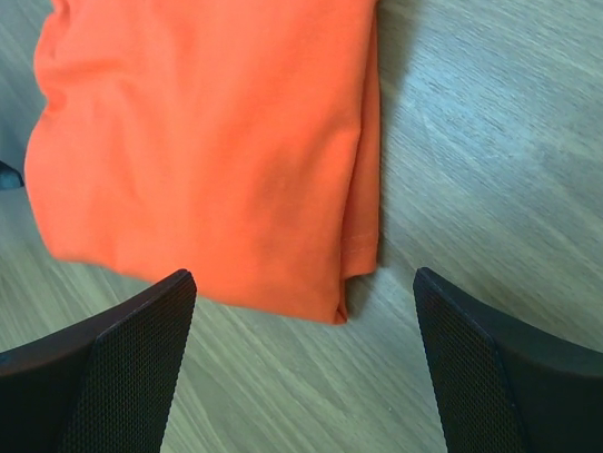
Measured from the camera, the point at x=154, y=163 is 0.23 m away.
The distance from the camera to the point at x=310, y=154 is 0.18 m.
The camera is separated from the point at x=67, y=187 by 0.28 m.
